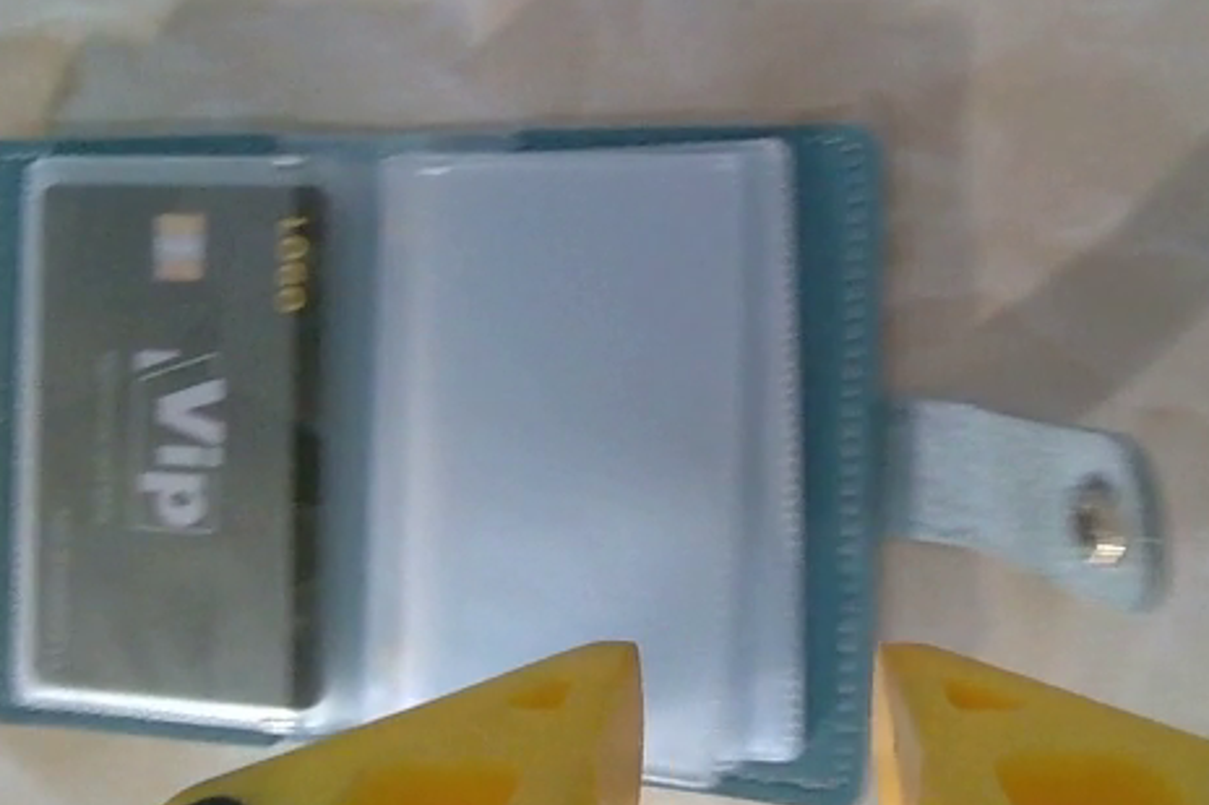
the black credit card max extent: 86 mm
